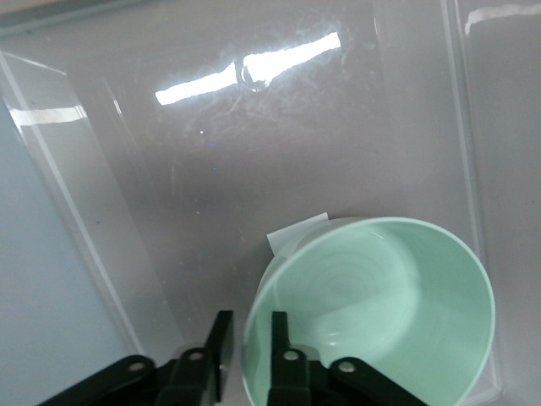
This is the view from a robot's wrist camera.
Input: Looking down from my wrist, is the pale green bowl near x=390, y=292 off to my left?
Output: No
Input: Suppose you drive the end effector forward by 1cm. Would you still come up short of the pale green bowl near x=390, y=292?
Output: Yes
